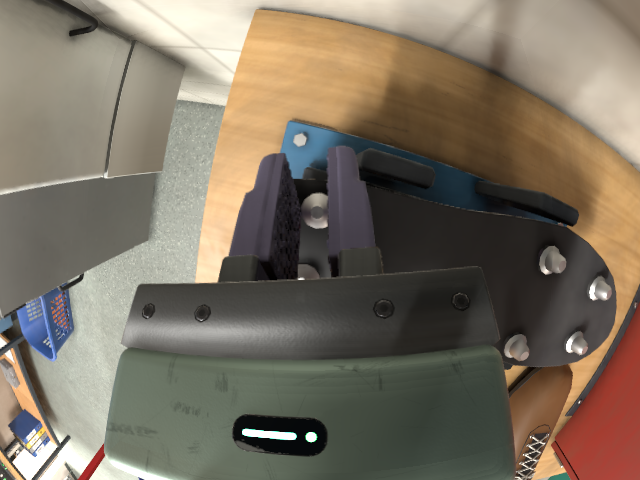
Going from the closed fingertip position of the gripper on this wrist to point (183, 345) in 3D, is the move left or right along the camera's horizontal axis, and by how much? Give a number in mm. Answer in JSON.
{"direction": "left", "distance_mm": 30}

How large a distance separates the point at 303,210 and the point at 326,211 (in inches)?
0.46

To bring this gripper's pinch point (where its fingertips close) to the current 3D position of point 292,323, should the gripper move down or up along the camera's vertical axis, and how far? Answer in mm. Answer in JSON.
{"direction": "down", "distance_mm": 43}

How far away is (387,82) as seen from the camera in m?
0.223

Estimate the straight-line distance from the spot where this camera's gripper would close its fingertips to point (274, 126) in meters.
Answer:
0.136

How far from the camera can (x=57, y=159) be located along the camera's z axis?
258 millimetres

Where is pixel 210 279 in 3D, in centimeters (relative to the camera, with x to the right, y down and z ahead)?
(-10.8, 3.9, 27.9)

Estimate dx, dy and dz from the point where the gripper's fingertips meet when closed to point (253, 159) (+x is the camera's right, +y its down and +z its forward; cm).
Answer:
(-5.5, -4.5, 11.8)

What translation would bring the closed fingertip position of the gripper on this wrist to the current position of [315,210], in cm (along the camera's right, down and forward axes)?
(0.1, 1.1, 0.5)

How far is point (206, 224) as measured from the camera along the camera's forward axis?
0.264 meters

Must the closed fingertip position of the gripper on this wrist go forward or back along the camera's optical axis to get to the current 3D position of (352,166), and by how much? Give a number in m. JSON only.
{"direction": "back", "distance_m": 0.026}

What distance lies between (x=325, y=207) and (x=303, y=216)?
12 millimetres

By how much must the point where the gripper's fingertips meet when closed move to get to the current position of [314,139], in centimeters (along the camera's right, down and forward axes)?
(-0.2, -5.8, 10.5)

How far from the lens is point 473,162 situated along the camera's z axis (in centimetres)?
23.6

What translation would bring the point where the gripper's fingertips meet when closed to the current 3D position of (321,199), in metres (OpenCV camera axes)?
(0.004, 0.006, 0.008)

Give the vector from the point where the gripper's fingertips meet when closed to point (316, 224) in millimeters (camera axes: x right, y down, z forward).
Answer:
(1, 17, 11)

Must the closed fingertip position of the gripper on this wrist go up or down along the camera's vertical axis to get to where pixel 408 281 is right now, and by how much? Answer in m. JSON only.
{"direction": "down", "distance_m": 0.034}

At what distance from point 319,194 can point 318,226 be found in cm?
1.5

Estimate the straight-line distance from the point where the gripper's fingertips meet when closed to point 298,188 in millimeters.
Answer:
17

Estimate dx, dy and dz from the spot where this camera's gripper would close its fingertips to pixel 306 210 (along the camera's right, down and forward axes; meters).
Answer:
(-0.003, 0.011, 0.009)
